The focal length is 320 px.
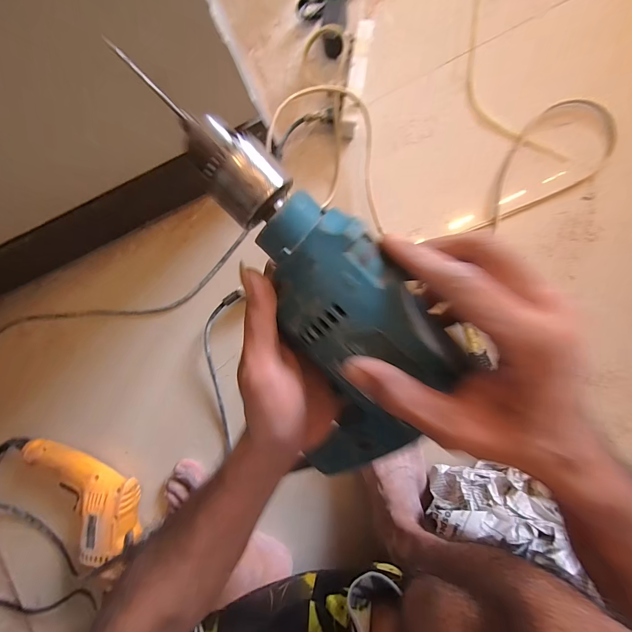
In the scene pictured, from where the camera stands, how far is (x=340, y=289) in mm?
172

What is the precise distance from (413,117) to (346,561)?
69.9cm

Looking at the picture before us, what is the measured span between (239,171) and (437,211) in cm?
40.6

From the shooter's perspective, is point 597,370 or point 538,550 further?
point 597,370

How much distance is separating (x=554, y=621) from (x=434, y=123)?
561mm

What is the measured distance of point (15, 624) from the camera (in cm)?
60.4

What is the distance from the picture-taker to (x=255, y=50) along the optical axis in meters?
0.498

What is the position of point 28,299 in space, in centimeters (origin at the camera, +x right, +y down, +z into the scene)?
(-49.6, -2.9, 54.3)

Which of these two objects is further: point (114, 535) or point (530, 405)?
point (114, 535)

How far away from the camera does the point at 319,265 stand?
170mm

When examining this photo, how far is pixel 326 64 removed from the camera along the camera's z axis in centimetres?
49.6

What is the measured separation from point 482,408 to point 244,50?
24.03 inches

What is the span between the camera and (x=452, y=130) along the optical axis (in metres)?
0.485

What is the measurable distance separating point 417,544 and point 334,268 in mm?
356

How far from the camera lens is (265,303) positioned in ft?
0.618

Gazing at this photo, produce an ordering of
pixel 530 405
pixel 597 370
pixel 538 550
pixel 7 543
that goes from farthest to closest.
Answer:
pixel 7 543 > pixel 597 370 > pixel 538 550 > pixel 530 405

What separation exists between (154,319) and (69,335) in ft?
0.525

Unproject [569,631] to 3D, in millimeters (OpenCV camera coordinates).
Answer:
(107, 133, 133)

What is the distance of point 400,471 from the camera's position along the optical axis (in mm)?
452

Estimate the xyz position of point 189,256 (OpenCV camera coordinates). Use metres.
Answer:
(-0.209, -0.098, 0.521)

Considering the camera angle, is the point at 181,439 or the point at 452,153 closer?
the point at 452,153

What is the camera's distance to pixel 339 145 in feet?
1.572

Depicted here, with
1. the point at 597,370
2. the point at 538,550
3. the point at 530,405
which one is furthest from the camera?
the point at 597,370
